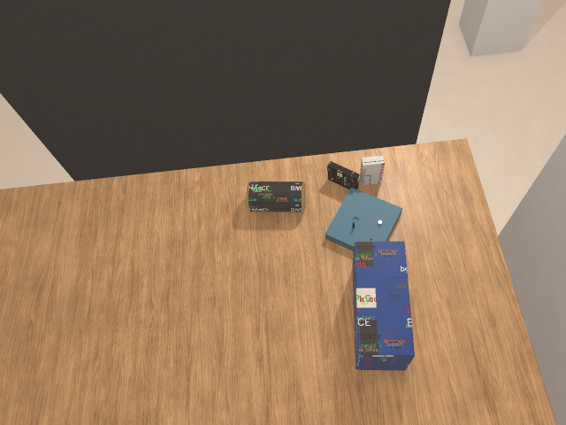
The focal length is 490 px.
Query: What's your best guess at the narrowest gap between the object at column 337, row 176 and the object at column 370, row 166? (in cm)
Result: 0.9 centimeters
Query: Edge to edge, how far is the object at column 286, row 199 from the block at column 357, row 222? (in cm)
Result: 6.3 centimeters
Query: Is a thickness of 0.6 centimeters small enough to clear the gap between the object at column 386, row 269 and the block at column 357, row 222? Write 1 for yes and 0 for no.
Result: 1
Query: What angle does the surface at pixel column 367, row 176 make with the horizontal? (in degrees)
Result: 90°
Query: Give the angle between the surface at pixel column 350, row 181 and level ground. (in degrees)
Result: 89°
